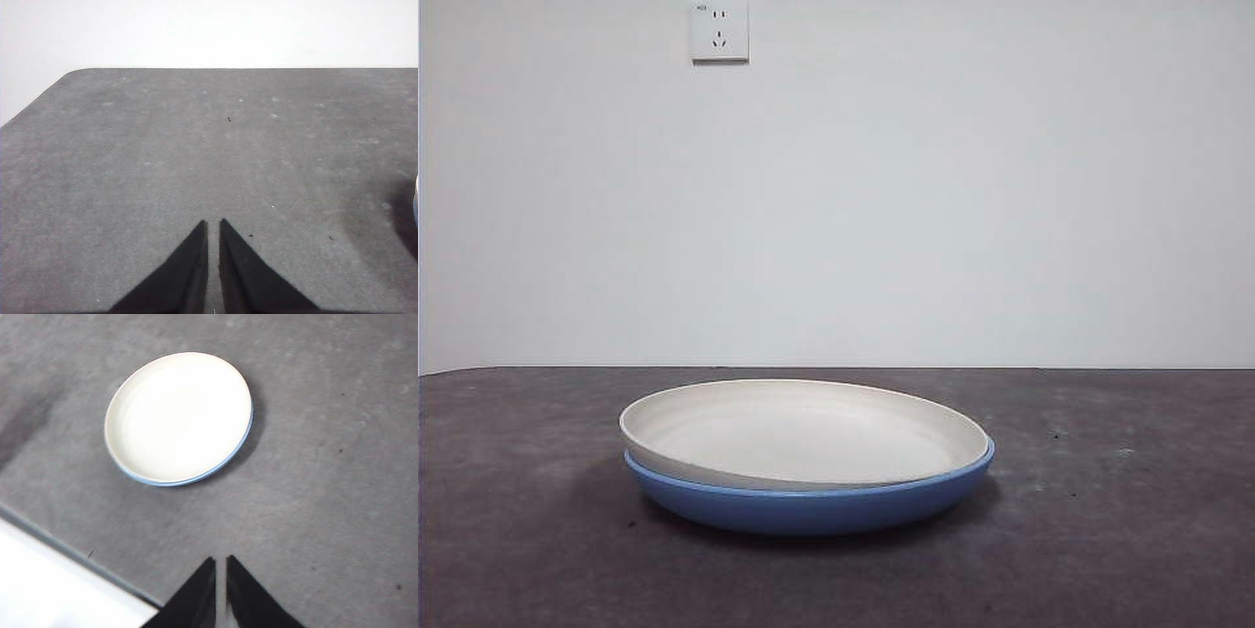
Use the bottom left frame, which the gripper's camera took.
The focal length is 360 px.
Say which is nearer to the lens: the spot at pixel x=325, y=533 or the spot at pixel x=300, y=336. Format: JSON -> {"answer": "spot at pixel x=325, y=533"}
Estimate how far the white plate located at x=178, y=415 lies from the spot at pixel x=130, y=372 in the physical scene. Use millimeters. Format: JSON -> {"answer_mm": 149}
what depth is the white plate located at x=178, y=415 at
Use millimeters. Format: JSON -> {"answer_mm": 511}
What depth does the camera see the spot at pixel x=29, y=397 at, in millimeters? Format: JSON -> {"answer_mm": 628}
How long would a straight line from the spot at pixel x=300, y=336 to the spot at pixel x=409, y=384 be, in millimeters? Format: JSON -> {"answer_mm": 174}
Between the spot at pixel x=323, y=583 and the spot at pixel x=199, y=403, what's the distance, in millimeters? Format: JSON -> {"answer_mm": 291}
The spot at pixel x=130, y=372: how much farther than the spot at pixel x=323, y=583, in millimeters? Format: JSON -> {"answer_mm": 237}
